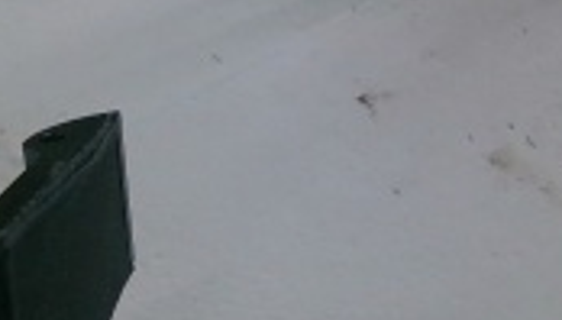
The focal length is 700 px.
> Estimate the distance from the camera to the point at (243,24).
~28.2 cm
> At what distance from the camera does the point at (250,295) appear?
~19.1 cm
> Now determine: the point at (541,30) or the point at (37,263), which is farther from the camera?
the point at (541,30)
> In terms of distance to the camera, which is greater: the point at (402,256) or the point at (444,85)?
the point at (444,85)
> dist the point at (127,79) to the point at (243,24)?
~5.5 cm
